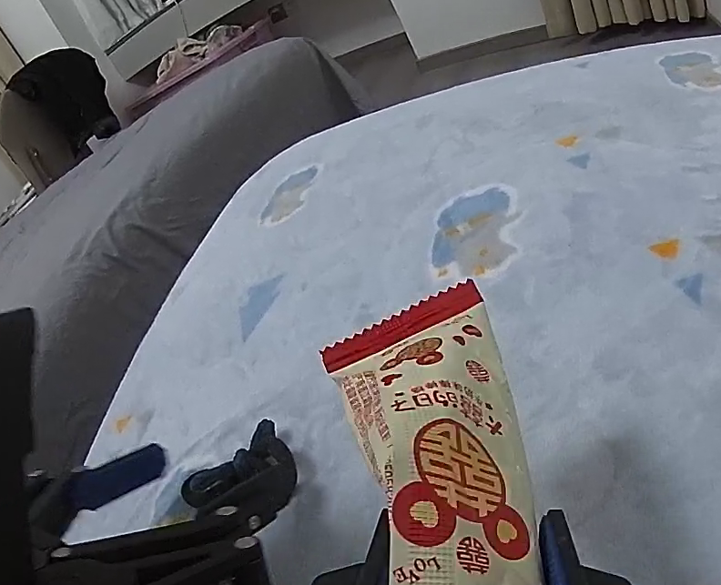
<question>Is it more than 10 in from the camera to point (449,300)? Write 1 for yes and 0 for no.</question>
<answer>0</answer>
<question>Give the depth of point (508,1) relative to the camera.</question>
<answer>69.3 in</answer>
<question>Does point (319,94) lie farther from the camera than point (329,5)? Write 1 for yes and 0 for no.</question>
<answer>0</answer>
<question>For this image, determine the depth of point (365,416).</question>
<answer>5.4 in</answer>
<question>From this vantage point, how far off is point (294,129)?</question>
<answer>42.4 in</answer>
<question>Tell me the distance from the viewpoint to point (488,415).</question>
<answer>4.7 in</answer>
